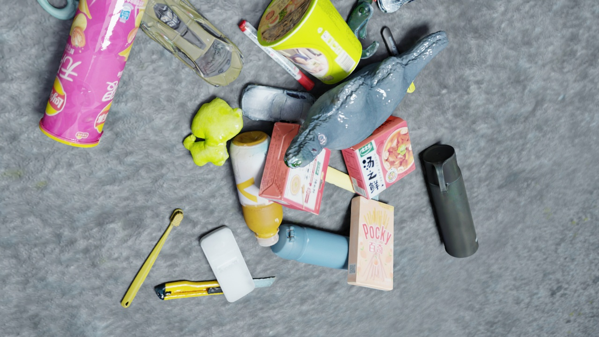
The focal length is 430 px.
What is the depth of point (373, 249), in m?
0.764
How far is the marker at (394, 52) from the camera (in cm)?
71.2
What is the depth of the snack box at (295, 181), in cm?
66.3
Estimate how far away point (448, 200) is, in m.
0.802
